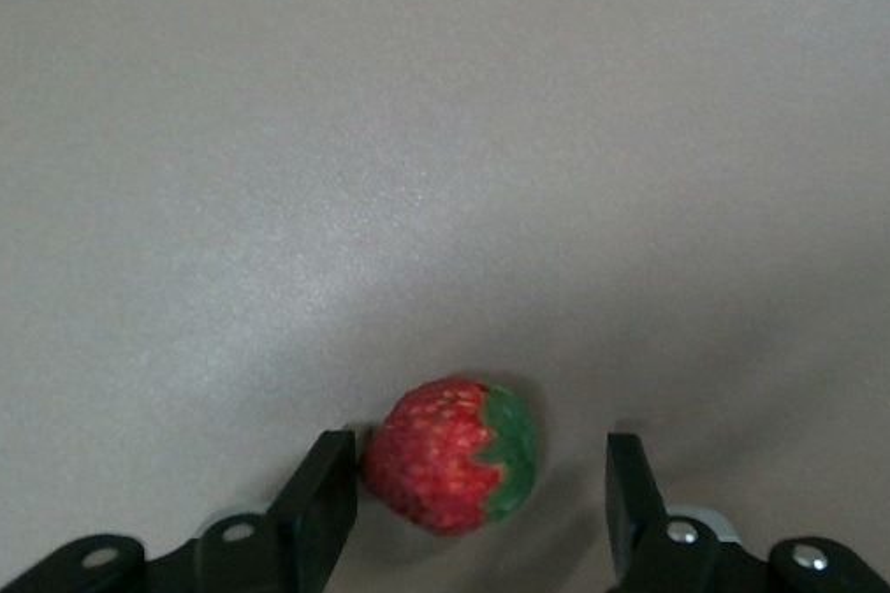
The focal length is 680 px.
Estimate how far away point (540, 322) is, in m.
0.165
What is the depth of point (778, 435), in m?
0.165
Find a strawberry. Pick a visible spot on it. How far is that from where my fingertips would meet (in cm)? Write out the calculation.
Where the fingertips would meet: at (479, 466), depth ~ 16.4 cm
Strawberry: at (449, 460), depth ~ 14.1 cm
Ahead = object depth - fingertip depth = 14.1 - 16.4 = -2.3 cm
Right of the fingertips ~ -0.5 cm
Down from the fingertips ~ -1.0 cm
Total distance = sqrt(ahead**2 + right**2 + down**2) = sqrt((-2.3)**2 + (-0.5)**2 + (-1.0)**2) = 2.6 cm
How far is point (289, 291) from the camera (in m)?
0.161
